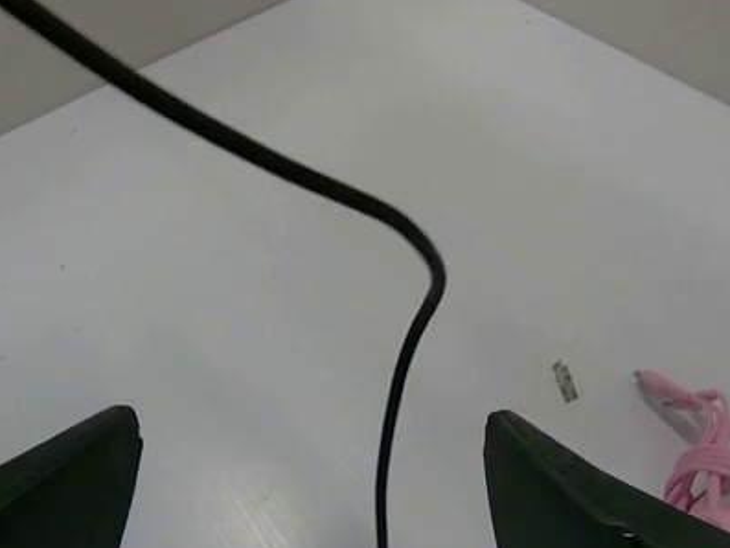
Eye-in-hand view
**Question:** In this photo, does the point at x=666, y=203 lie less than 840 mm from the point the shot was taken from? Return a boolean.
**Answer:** true

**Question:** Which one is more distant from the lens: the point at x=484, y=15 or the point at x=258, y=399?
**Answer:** the point at x=484, y=15

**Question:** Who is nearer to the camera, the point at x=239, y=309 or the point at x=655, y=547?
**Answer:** the point at x=655, y=547

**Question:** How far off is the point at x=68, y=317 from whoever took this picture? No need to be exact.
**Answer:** 540 mm

